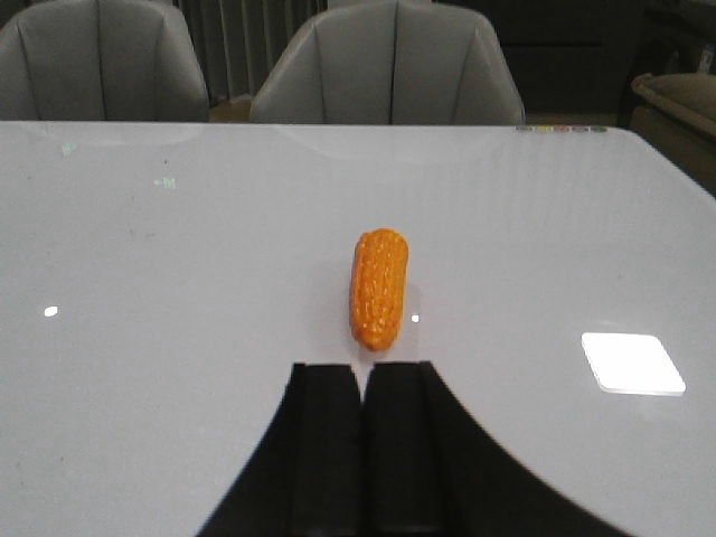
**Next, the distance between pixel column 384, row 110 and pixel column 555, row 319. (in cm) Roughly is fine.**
71 cm

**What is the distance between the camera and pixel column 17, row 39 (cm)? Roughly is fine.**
113 cm

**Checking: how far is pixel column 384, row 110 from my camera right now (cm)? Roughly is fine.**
105 cm

